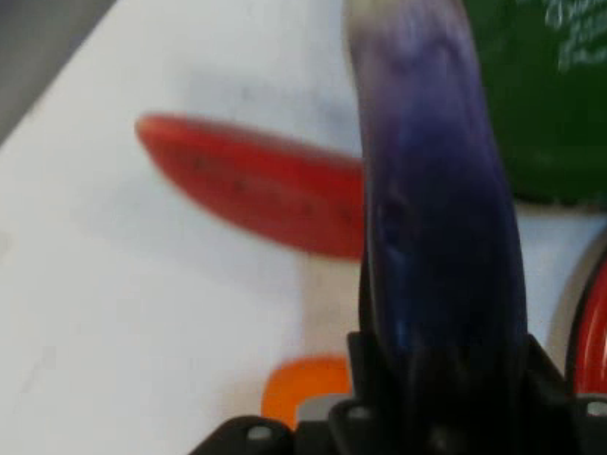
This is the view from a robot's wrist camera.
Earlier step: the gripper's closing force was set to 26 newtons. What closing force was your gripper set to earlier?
It was set to 26 newtons.
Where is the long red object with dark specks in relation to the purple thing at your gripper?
The red object is to the left of the purple thing and partly hidden behind it.
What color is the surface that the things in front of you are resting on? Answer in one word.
White
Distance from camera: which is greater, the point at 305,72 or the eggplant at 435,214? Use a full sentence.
Comparing the point at 305,72 with the eggplant at 435,214, the object at greater depth is the point at 305,72.
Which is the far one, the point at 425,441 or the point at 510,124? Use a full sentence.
For the point at 425,441 versus the point at 510,124, the deeper object is the point at 510,124.
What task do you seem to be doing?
Picking up an eggplant
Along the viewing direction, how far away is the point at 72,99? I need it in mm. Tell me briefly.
The point at 72,99 sits 517 mm from the camera.
